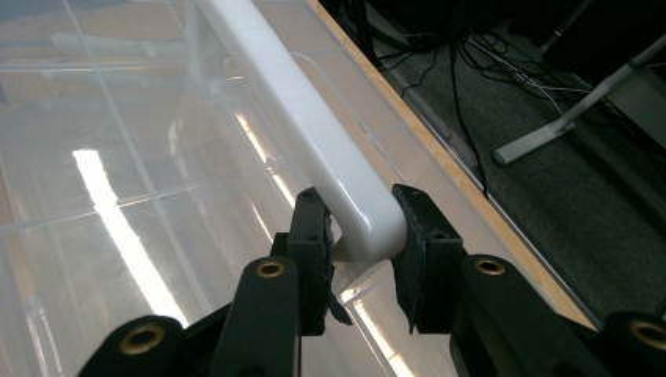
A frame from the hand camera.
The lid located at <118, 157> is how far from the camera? In camera coordinates, the lid located at <118, 157> has a depth of 12.4 inches.
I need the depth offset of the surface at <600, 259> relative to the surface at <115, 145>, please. The additional distance from the camera to the surface at <600, 259>, beyond the surface at <115, 145>, is 35.6 inches.
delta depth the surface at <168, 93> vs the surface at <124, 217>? The difference in camera distance, the surface at <168, 93> minus the surface at <124, 217>, is 2.7 inches.
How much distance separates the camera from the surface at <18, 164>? The distance from the camera to the surface at <18, 164> is 11.6 inches.
